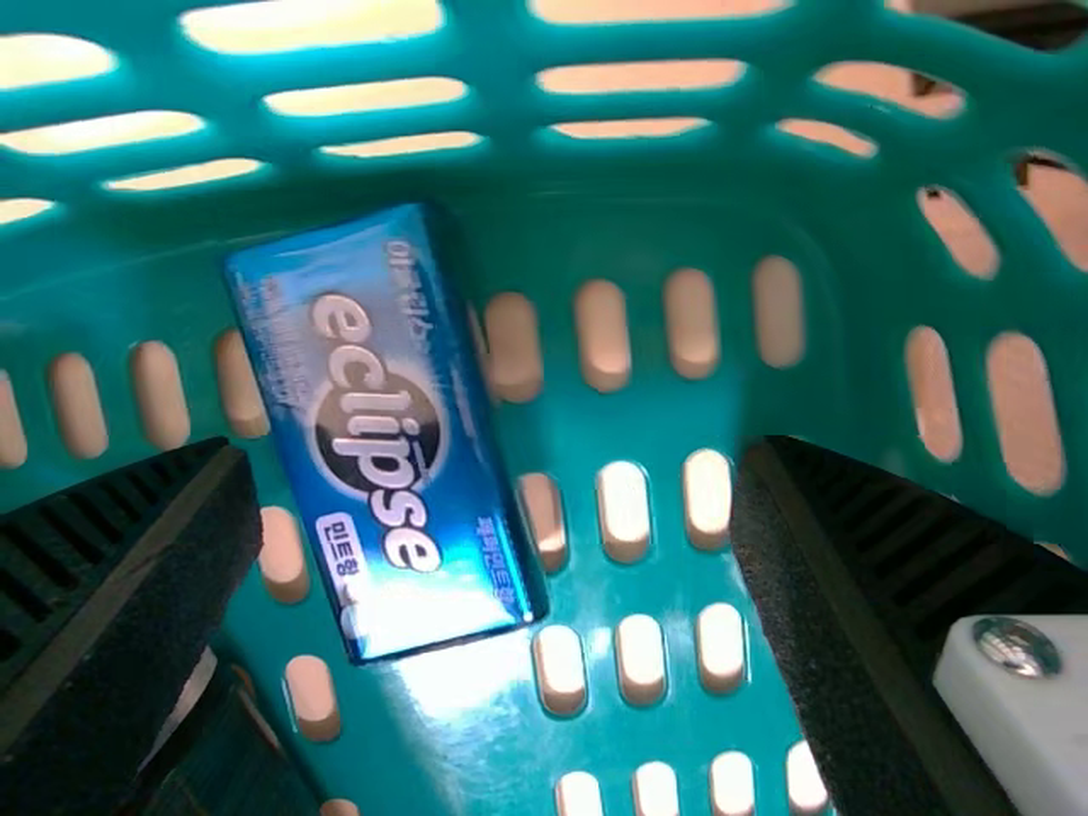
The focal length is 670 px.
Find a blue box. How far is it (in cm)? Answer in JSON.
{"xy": [352, 322], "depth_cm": 11.3}
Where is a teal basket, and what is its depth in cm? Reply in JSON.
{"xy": [750, 230], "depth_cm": 13.2}
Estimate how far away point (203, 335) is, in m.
0.135
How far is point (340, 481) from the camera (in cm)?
11.7
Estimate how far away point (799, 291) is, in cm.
13.4
